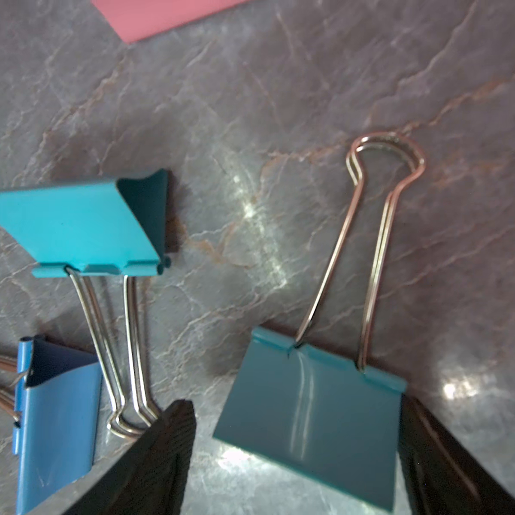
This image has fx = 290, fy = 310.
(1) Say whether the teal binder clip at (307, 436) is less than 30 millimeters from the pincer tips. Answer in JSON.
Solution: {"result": true}
